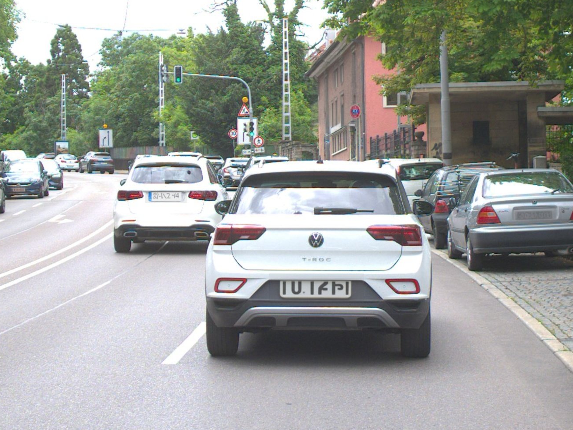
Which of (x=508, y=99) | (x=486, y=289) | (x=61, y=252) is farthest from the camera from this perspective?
(x=508, y=99)

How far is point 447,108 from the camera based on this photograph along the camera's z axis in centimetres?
4481

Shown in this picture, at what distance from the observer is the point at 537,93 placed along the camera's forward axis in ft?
150

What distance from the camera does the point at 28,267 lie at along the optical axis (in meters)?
22.3

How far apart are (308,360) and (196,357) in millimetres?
919

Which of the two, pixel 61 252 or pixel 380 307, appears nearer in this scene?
pixel 380 307

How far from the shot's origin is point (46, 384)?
10.6 meters

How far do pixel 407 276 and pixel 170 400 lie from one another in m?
2.04

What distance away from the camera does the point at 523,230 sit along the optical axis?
66.7 feet

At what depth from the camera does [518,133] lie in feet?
157

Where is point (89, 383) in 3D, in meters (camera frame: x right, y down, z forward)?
(-1.39, 1.18, 10.63)

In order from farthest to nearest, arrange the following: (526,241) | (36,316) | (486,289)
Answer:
1. (526,241)
2. (486,289)
3. (36,316)

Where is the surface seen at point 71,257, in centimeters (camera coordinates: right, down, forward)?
(-346, 68, 2428)

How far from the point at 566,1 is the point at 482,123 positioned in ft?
47.0

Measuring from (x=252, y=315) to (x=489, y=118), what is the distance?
37.9m

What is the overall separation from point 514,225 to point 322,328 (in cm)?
1007

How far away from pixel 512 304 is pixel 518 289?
1607 millimetres

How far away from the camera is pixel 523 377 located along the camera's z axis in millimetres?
11027

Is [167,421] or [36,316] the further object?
[36,316]

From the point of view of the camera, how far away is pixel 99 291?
1803 cm

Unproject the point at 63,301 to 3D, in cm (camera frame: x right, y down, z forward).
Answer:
(-249, 96, 1681)

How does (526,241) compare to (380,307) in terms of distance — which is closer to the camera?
(380,307)

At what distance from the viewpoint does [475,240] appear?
70.9 feet
